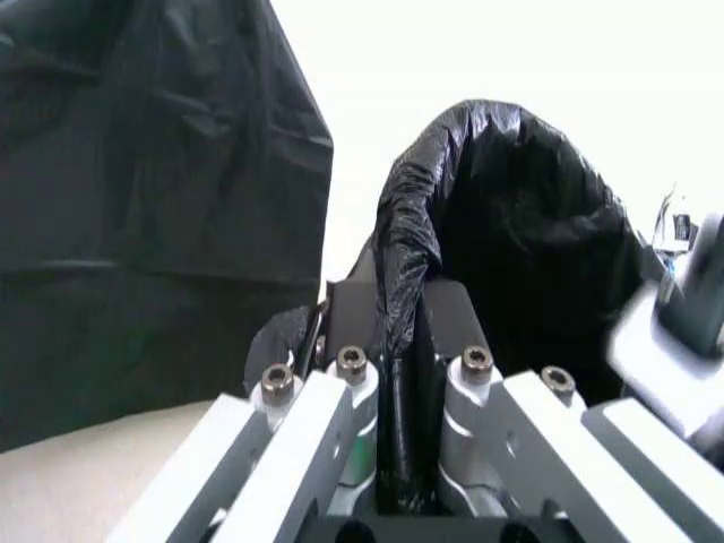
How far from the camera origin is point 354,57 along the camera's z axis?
1.430 ft

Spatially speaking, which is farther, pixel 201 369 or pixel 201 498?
pixel 201 369

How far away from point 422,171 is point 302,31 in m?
0.318

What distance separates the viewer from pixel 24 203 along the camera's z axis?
0.260 meters

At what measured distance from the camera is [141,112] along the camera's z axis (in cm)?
30.0

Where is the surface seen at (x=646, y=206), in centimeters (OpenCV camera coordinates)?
(90.5, -16.5, 114.9)

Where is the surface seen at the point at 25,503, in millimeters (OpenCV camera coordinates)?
(-307, 156, 334)

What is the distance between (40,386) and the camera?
11.62 inches

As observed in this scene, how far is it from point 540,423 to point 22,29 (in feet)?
1.063

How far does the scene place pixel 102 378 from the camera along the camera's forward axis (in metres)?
0.328

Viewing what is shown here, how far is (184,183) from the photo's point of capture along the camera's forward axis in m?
0.334

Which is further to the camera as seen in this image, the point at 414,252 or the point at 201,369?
the point at 201,369

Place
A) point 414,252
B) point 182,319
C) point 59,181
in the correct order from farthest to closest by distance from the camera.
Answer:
1. point 182,319
2. point 59,181
3. point 414,252

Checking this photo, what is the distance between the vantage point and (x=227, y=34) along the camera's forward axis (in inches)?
13.06

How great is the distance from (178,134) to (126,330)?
0.466 ft

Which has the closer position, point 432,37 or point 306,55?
point 306,55

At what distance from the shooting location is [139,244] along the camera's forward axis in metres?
0.322

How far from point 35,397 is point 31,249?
9.4cm

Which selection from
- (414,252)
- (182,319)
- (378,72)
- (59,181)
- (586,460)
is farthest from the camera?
(378,72)

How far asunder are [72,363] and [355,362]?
0.329 m

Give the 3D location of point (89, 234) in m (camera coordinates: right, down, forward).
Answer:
(-0.220, -0.025, 0.295)

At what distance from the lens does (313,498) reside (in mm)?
68

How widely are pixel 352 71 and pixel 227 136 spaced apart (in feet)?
0.558
